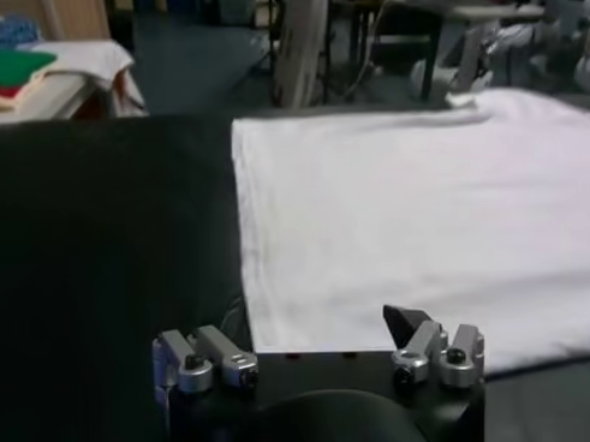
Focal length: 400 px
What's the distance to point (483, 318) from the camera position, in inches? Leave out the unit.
10.5
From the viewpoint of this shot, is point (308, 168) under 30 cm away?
no
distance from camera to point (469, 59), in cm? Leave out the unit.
167.3
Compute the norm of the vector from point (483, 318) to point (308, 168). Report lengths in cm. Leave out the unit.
24.5
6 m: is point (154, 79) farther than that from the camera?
no
